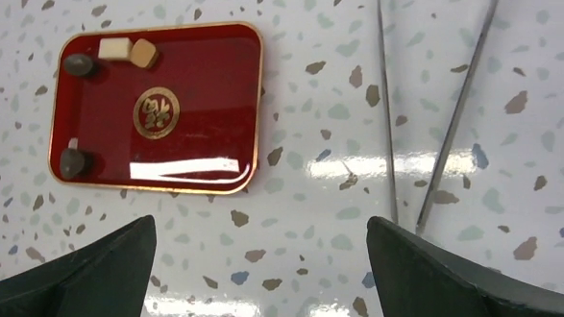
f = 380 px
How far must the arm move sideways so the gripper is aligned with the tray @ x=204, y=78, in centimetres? left 6.1 centimetres
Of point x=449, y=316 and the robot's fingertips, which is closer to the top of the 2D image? the robot's fingertips
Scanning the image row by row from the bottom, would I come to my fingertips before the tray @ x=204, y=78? yes
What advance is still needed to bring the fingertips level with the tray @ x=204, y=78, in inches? 9.7 inches
